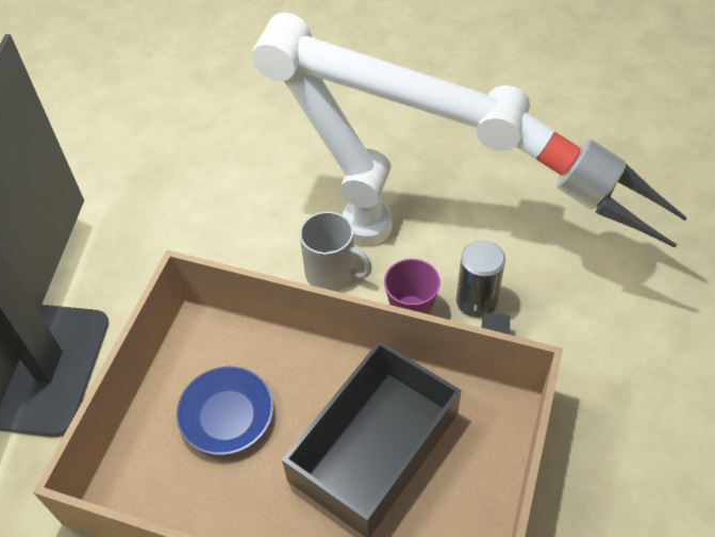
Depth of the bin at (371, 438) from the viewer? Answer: 122 centimetres or so.
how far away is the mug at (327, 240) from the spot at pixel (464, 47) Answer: I get 58 centimetres.
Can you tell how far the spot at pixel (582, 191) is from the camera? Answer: Around 120 centimetres.
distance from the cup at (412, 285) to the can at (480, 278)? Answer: Estimated: 13 centimetres.
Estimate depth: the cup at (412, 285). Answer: About 134 centimetres.
